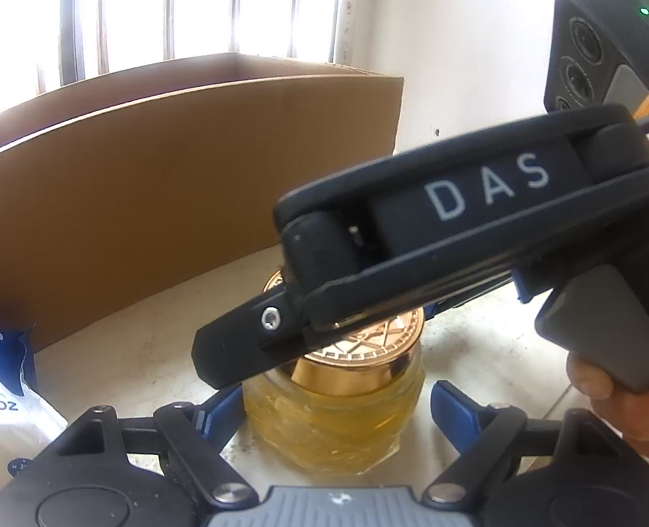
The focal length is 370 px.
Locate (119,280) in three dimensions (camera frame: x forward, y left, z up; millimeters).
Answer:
(184, 116, -7)

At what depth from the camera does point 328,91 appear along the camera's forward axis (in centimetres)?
21.5

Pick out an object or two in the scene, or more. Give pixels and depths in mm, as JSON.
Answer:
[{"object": "gold patterned lid", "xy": [372, 344], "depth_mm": 104}, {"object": "large open cardboard box", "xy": [166, 188], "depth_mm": 181}]

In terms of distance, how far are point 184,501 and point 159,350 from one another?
0.125 metres

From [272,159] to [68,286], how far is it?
0.140m

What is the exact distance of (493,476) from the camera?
6.3cm

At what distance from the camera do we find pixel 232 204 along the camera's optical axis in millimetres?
216

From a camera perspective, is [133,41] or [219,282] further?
[133,41]

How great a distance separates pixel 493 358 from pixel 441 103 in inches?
28.76

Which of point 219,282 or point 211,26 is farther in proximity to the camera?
point 211,26

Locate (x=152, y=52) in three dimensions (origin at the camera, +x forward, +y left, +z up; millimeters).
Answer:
(562, 328, 414)

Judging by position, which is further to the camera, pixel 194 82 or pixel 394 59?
pixel 394 59

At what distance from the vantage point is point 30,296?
14.7 centimetres

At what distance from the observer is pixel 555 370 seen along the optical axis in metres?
0.155

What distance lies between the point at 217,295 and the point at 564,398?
0.191m

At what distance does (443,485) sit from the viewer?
2.31 inches

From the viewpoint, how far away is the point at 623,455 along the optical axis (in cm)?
5.5

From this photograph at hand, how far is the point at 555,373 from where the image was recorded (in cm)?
15.3
